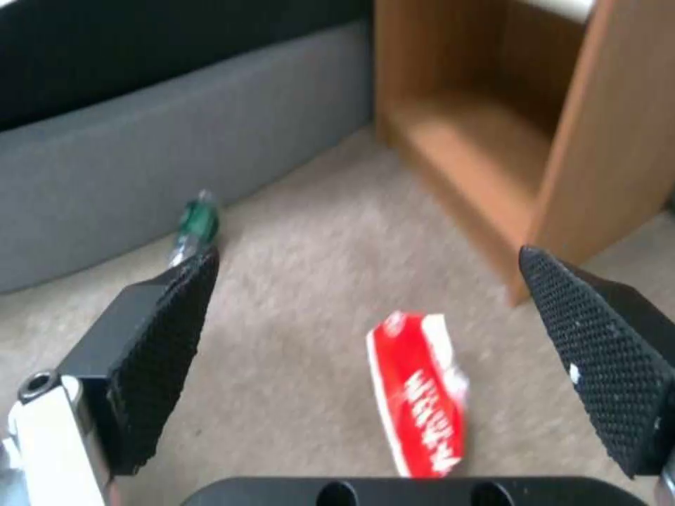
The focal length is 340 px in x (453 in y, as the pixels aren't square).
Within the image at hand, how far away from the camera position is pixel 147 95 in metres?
0.49

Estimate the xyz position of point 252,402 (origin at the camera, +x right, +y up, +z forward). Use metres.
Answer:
(-0.107, -0.141, 0.430)

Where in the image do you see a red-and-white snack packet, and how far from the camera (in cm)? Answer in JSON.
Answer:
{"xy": [420, 394], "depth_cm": 37.0}

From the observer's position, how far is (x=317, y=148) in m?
0.70

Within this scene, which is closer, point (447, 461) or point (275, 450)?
point (447, 461)

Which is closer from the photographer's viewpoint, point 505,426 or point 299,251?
point 505,426

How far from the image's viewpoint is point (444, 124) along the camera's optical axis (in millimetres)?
630

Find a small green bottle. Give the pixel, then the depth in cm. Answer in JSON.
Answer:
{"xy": [195, 226], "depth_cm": 54.1}

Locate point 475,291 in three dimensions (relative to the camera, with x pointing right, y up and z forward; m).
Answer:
(0.200, -0.042, 0.498)

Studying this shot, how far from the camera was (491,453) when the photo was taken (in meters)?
0.37

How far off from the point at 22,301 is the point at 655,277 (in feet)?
3.11

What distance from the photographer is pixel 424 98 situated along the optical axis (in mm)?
689

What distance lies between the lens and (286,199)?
652mm

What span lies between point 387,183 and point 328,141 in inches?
5.77

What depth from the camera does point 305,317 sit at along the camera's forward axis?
19.58 inches

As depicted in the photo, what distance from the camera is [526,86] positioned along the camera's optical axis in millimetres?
684

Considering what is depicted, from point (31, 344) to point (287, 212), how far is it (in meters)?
0.41

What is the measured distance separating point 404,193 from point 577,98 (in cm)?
33.2
